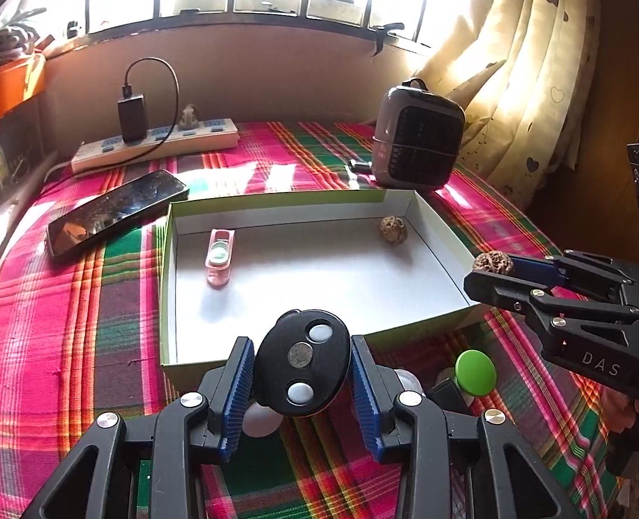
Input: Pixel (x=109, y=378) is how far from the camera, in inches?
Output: 5.3
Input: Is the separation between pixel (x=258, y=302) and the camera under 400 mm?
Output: Yes.
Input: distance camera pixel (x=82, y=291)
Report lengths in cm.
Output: 17.3
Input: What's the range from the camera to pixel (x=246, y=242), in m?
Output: 0.239
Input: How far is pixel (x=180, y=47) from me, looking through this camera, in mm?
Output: 369
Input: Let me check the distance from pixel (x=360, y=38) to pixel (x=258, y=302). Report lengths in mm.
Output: 567
